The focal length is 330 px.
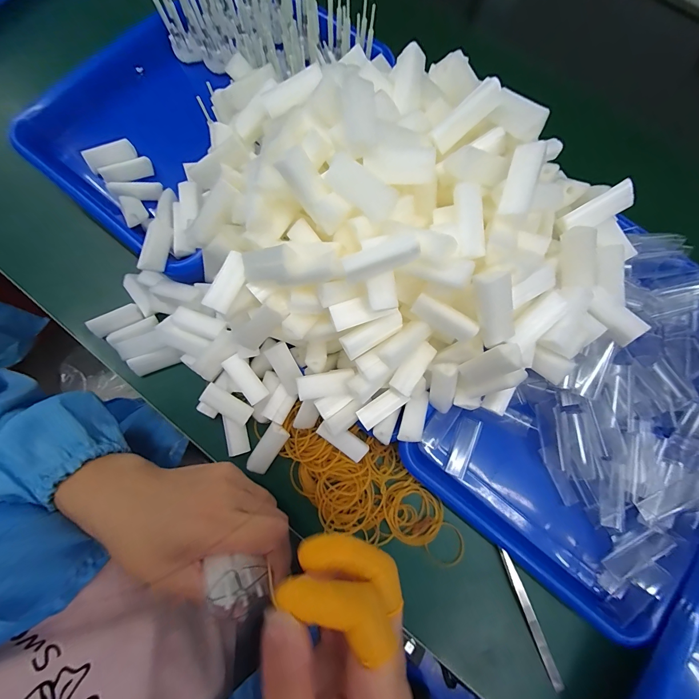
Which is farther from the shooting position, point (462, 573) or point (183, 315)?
point (462, 573)

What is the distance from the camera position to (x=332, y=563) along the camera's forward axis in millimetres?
165

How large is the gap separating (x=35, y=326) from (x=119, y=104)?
754 millimetres

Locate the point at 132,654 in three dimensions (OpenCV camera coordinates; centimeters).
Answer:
(-13.1, 18.3, 19.6)

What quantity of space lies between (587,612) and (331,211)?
0.372 meters

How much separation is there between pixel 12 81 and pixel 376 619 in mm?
709

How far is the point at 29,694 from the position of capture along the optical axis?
16.1 cm

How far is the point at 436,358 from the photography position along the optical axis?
0.260m

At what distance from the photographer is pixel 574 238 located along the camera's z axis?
230 mm

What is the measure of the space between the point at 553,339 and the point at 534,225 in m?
0.082

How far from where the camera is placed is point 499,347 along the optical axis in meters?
0.210

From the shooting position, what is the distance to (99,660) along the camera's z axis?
7.29 inches

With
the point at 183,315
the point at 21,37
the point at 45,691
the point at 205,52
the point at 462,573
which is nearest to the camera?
the point at 45,691

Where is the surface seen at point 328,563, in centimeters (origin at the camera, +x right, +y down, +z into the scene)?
(-1.1, 10.8, 16.4)

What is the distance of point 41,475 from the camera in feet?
0.732

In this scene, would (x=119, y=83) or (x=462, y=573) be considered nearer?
(x=119, y=83)

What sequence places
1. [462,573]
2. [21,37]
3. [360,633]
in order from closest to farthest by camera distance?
[360,633] < [21,37] < [462,573]

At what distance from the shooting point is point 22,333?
83.2cm

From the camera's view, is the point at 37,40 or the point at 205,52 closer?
the point at 205,52

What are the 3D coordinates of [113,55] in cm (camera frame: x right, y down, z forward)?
(-25.1, -31.4, 34.7)

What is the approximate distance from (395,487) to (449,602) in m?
0.496

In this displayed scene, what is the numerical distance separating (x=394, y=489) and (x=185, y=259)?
27.9 centimetres

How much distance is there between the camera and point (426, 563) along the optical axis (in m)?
0.689
